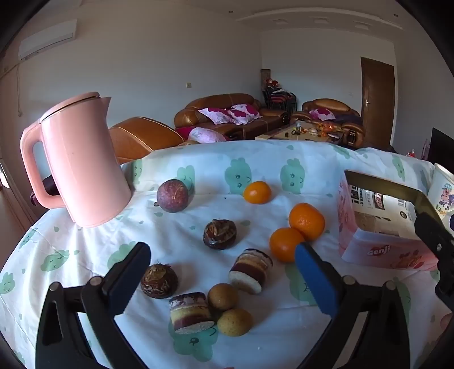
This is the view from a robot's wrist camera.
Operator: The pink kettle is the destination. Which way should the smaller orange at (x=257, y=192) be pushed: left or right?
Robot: left
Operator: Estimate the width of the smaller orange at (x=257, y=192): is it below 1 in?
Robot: no
